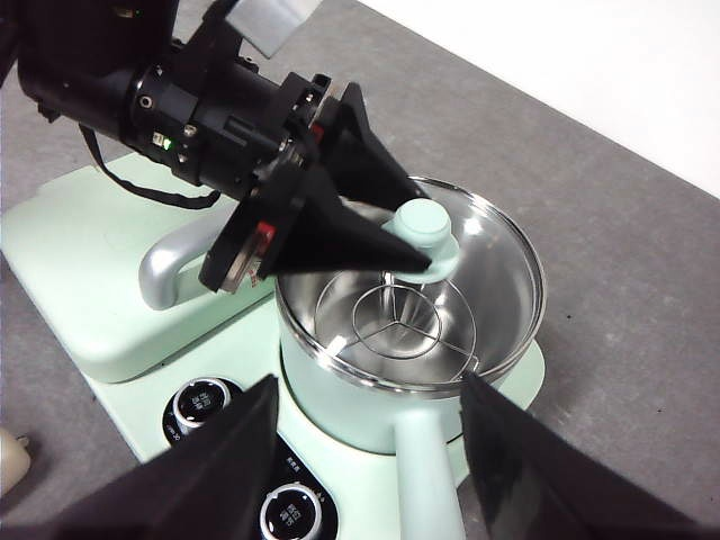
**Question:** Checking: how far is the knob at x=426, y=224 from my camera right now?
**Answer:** 10.5 inches.

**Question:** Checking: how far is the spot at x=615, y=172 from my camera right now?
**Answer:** 24.4 inches.

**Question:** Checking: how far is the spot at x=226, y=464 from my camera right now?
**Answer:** 3.4 inches.

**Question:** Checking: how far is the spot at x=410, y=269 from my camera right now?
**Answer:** 10.1 inches.

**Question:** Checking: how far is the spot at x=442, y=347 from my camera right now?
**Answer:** 13.3 inches.

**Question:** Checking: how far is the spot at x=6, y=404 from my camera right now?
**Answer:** 14.5 inches.

